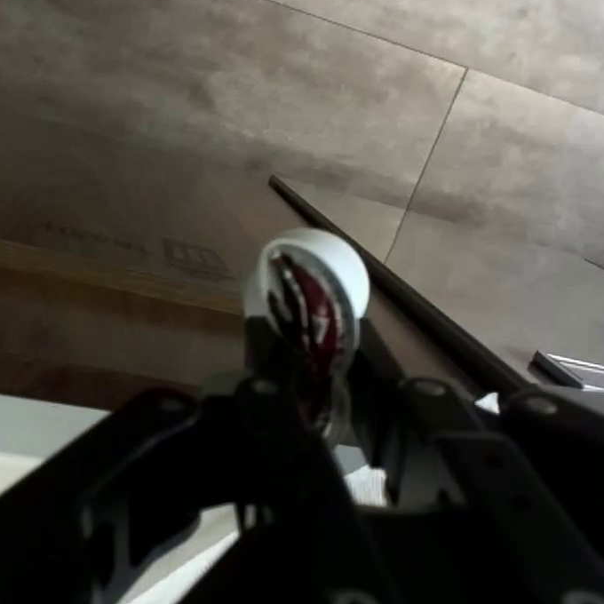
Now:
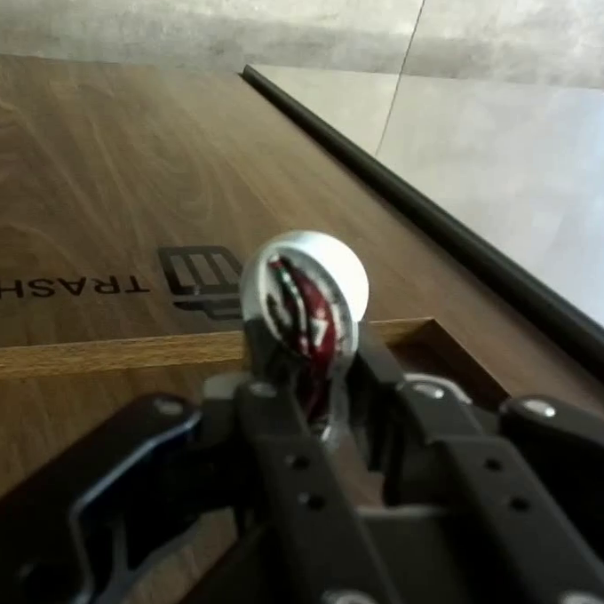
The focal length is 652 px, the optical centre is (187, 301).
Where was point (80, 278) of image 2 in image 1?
[105, 237]
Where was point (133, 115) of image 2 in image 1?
[172, 180]
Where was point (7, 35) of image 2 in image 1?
[91, 122]
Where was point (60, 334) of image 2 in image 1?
[84, 255]
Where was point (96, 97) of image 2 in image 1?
[147, 165]
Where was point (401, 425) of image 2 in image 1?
on the gripper
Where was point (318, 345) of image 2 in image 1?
moved
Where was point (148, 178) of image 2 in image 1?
[171, 210]
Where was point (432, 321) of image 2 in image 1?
hidden
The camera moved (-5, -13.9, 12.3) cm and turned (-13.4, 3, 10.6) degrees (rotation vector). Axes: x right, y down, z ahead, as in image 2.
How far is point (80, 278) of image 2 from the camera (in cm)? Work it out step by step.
Match in image 1: (105, 237)
Lens distortion: small
Corrected for the turn = (105, 237) rotated by (13.4, -3, -10.6) degrees = (39, 97)
Shift in y = 97 − 278 = -181 px
Pixels from centre = 97 − 301 = -204 px
Depth = (focal length × move down − pixels from centre × move ahead) ÷ shift = (652 × (-13.9) − (-204) × 12.3) ÷ (-181) = (-9062.8 − (-2509.2)) ÷ (-181) = -6553.6 ÷ (-181) = 36.2 cm
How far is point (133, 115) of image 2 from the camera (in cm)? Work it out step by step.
Match in image 1: (172, 180)
Lens distortion: small
Corrected for the turn = (172, 180) rotated by (13.4, -3, -10.6) degrees = (97, 21)
Shift in y = 21 − 115 = -94 px
Pixels from centre = 21 − 301 = -280 px
Depth = (focal length × move down − pixels from centre × move ahead) ÷ shift = (652 × (-13.9) − (-280) × 12.3) ÷ (-94) = (-9062.8 − (-3444)) ÷ (-94) = -5618.8 ÷ (-94) = 59.8 cm
